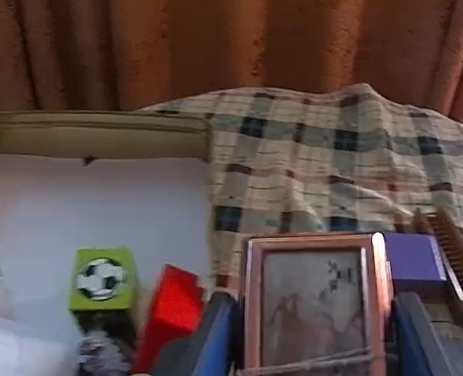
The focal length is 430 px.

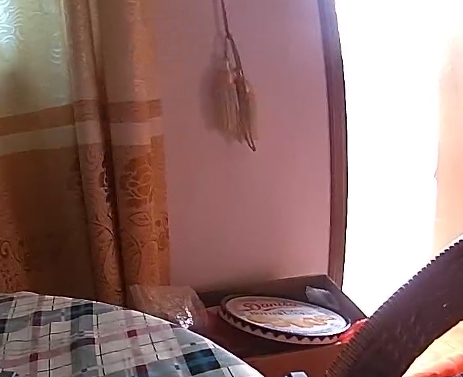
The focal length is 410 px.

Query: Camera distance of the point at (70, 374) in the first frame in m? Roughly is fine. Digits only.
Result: 0.18
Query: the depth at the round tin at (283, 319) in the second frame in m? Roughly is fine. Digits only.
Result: 0.74
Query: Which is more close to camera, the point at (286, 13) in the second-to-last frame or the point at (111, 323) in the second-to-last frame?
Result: point at (111, 323) in the second-to-last frame
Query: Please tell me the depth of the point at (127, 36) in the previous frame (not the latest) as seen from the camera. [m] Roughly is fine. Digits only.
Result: 0.61
